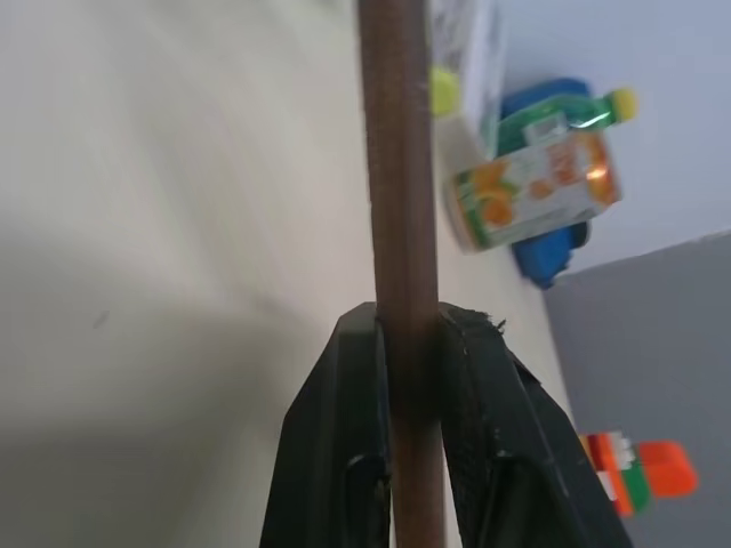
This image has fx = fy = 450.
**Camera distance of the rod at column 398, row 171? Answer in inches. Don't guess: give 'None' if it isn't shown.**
3.1 in

